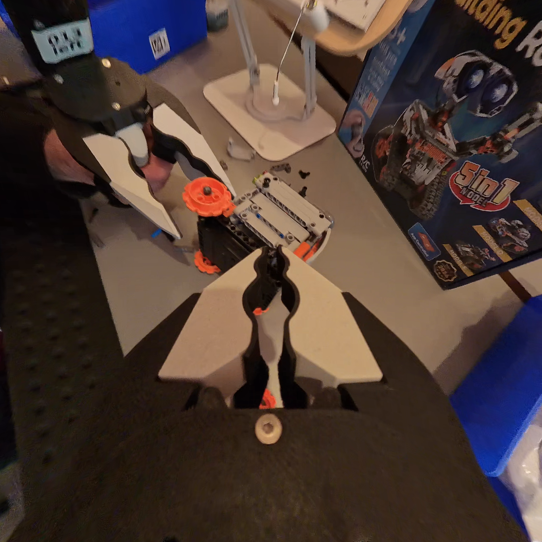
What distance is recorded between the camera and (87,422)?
0.221 metres

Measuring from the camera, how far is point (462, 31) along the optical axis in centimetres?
21.5

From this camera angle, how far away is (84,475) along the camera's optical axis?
0.045 meters

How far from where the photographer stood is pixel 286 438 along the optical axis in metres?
0.049

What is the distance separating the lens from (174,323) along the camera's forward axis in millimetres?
80

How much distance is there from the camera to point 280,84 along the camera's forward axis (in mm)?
455

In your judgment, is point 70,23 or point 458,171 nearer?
point 70,23

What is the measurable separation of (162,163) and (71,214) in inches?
6.52

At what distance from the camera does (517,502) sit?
18.0 cm

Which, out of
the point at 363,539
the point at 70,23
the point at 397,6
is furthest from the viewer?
the point at 397,6

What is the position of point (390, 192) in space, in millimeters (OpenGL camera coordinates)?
(181, 119, -348)

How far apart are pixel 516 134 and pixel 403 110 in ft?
0.427

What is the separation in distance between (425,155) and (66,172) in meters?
0.412

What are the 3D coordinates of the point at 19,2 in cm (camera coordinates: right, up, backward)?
(-14.7, 15.7, -13.4)

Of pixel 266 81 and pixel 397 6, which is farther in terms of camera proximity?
pixel 266 81

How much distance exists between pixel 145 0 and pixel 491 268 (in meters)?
0.632

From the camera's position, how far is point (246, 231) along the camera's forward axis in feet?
0.724

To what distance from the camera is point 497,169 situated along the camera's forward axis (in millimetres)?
222

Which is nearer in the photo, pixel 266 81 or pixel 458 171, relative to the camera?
pixel 458 171

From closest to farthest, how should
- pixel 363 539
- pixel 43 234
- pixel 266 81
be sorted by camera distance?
pixel 363 539, pixel 43 234, pixel 266 81

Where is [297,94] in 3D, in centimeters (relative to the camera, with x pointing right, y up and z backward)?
(5.1, 34.5, -44.7)

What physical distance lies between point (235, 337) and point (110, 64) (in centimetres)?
26.5

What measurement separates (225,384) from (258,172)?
36.7cm
